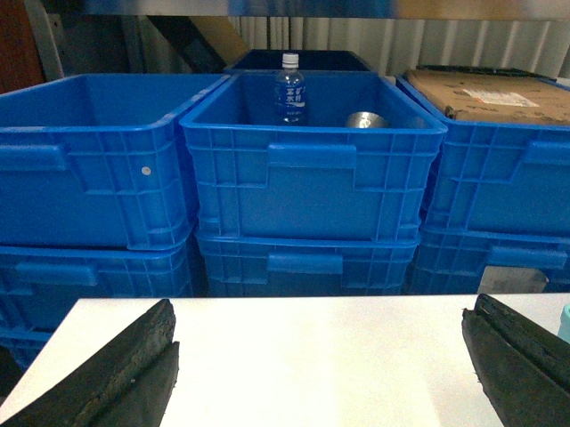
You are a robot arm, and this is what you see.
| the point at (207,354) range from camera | 39.5 cm |
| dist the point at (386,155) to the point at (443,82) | 39.9 cm |
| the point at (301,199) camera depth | 46.2 cm |
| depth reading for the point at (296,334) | 42.0 cm |
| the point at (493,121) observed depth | 47.3 cm |
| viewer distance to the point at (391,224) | 48.1 cm |
